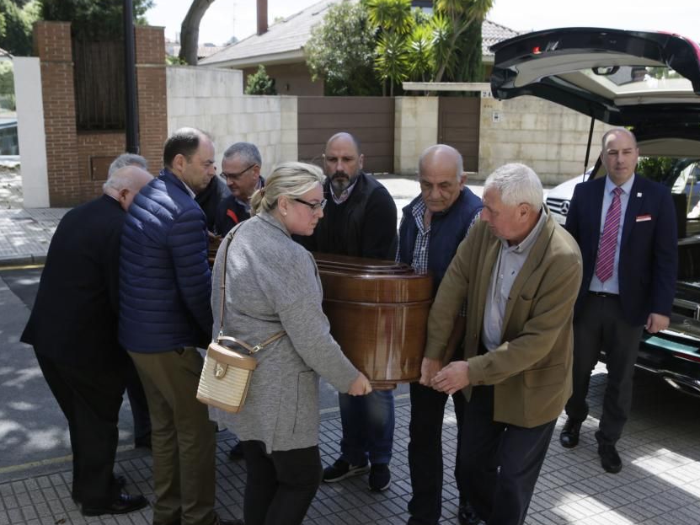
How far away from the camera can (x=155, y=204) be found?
11.7ft

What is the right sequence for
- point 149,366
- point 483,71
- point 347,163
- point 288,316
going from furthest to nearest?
point 483,71 > point 347,163 > point 149,366 > point 288,316

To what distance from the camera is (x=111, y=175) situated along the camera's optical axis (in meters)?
4.11

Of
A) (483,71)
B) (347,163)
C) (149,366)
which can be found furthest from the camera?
(483,71)

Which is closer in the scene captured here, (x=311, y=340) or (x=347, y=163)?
(x=311, y=340)

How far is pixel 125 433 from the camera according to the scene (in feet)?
17.2

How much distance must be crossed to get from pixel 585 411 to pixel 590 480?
1.83 feet

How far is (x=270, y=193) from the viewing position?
307 centimetres

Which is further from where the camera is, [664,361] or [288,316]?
[664,361]

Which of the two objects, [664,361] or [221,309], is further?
[664,361]

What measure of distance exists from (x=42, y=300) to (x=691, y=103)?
168 inches

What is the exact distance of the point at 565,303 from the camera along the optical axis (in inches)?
127

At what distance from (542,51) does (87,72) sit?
11.4m

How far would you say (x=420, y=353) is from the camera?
132 inches

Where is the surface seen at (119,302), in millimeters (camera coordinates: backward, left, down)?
(-3838, 1133, 199)

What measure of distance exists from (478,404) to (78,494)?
2167 mm

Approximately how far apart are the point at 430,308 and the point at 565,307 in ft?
1.89

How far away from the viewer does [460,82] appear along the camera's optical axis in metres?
22.9

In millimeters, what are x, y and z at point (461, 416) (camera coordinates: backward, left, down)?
(-4001, -569, 789)

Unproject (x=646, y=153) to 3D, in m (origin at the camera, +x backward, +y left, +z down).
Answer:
(-6.22, -2.36, -0.87)

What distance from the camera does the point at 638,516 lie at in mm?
4211

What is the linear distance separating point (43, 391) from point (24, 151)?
9153 mm

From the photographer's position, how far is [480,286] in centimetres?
341
